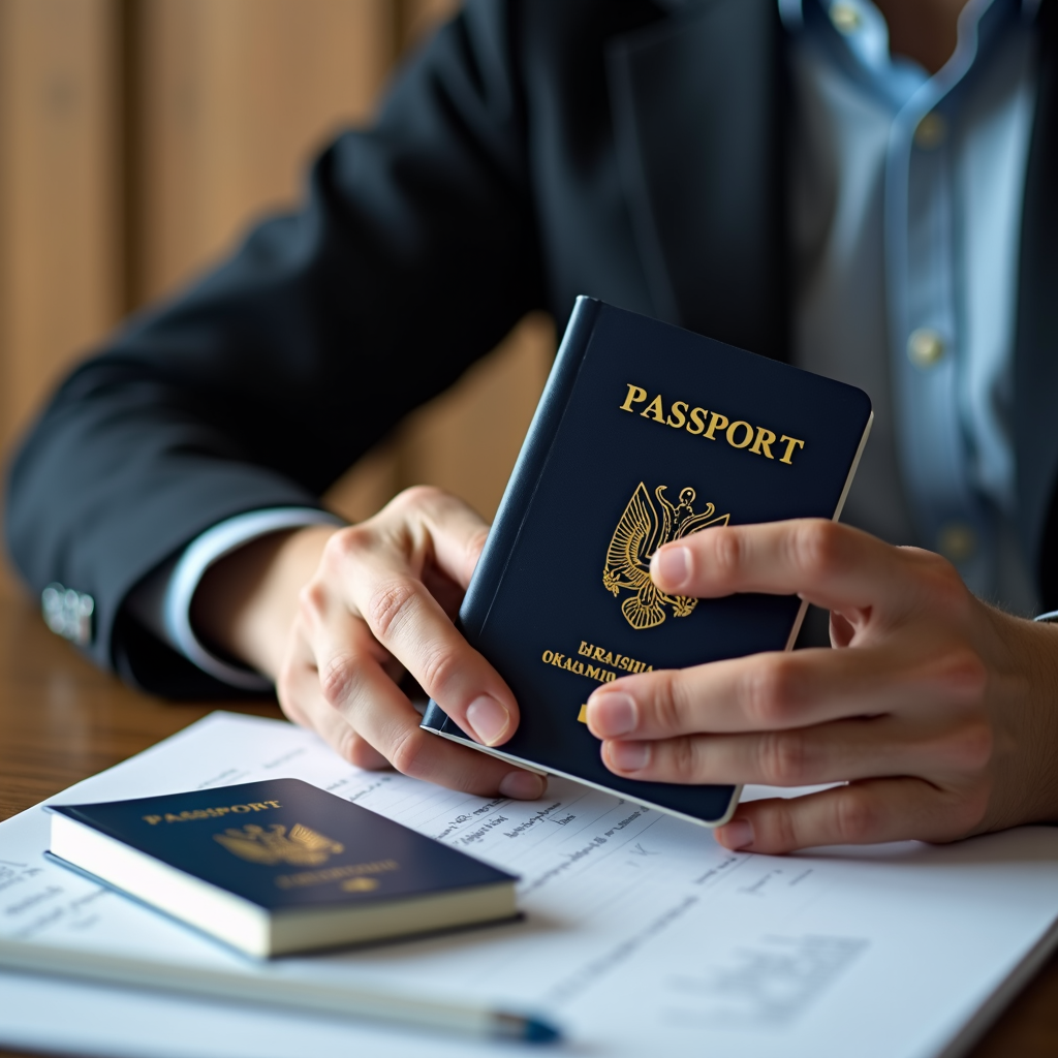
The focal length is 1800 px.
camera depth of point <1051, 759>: 50.7cm
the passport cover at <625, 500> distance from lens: 47.6cm
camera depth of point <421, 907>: 42.4cm
